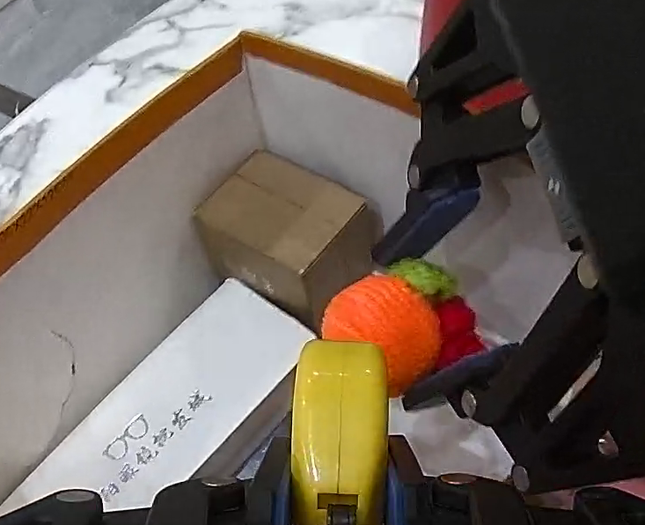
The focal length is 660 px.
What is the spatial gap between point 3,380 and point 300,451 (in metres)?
0.14

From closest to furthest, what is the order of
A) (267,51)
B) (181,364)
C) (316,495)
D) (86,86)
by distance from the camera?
(316,495) → (267,51) → (181,364) → (86,86)

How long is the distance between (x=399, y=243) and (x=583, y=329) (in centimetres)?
8.0

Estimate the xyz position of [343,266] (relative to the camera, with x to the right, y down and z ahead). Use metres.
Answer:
(0.008, 0.001, 0.237)

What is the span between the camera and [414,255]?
193 millimetres

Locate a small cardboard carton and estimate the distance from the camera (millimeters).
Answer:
(280, 226), 225 millimeters

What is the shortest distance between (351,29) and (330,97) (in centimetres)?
20.8

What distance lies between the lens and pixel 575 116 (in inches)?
2.51

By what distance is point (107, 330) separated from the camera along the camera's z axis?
0.785 ft

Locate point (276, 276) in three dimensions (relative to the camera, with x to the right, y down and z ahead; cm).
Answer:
(-1.6, 0.5, 23.3)

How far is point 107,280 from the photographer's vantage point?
0.23 m

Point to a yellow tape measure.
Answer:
(340, 411)

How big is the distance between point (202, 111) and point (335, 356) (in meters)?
0.13

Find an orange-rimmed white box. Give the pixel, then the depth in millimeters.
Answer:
(25, 235), 192 millimeters

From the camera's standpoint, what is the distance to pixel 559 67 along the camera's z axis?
0.07m

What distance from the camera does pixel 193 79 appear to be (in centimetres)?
21.9

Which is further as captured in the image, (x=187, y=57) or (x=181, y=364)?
(x=187, y=57)

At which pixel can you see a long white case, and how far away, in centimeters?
[185, 402], 24.0 centimeters

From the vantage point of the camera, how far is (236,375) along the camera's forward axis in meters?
0.25

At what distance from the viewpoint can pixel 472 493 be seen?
0.311 ft

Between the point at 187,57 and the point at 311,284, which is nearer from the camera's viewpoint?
the point at 311,284
